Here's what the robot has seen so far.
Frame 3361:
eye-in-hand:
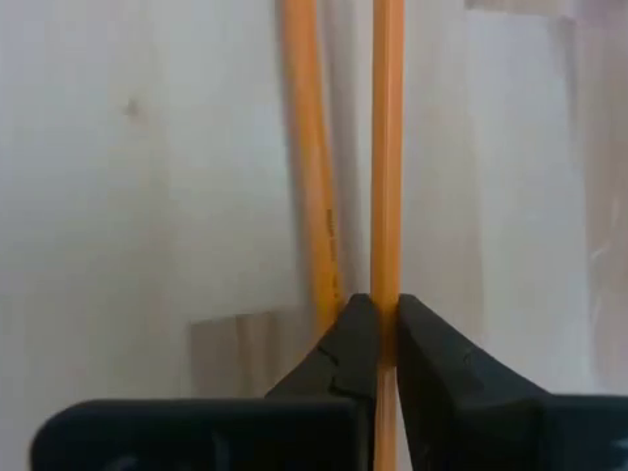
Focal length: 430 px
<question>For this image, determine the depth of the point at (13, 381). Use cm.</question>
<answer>9.4 centimeters</answer>
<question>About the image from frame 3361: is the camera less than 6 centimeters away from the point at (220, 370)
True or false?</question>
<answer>false</answer>
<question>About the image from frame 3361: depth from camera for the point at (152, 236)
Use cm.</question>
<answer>10.1 centimeters</answer>
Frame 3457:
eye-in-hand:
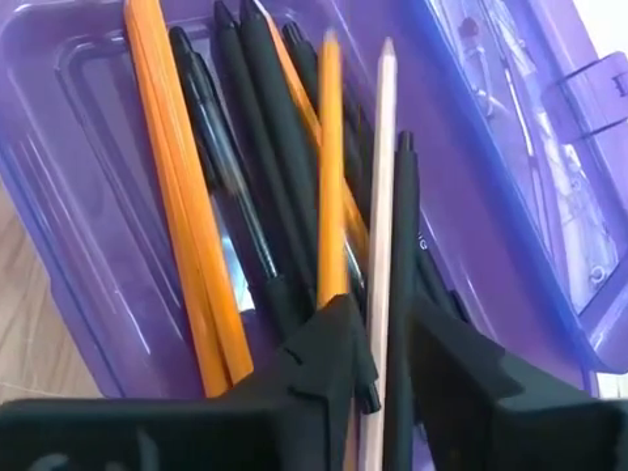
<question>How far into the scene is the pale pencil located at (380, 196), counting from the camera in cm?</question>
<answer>15.1 centimeters</answer>
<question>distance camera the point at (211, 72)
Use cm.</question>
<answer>15.0 centimeters</answer>
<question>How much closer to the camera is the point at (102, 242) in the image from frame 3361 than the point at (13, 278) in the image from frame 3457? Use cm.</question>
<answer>2.3 centimeters</answer>
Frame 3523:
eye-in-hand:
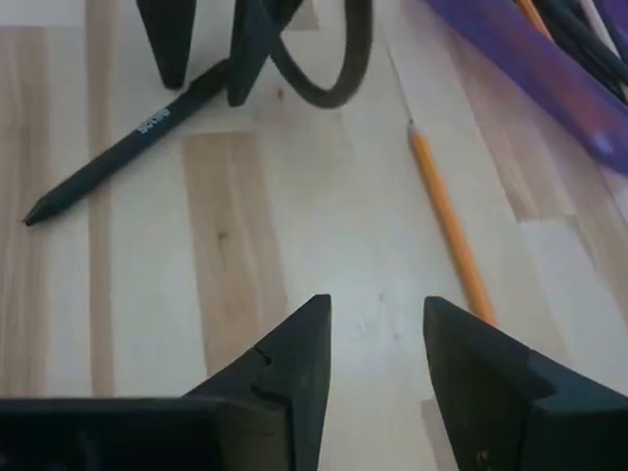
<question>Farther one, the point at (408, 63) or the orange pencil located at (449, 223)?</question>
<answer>the point at (408, 63)</answer>
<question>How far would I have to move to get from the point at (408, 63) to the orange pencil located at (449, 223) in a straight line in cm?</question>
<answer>11.6 centimeters</answer>
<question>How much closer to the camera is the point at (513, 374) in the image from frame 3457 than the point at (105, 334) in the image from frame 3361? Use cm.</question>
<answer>3.5 centimeters</answer>
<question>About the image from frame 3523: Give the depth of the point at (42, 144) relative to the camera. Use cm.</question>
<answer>21.1 centimeters</answer>
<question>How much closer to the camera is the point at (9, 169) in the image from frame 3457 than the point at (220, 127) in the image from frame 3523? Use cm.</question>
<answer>10.6 centimeters</answer>
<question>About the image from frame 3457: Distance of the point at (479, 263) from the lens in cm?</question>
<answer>17.2 centimeters</answer>
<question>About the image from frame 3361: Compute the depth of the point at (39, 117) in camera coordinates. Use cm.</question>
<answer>9.3 centimeters</answer>
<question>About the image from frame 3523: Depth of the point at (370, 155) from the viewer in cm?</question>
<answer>24.0 centimeters</answer>
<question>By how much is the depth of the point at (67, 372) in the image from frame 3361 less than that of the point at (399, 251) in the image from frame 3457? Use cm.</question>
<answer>5.2 centimeters</answer>
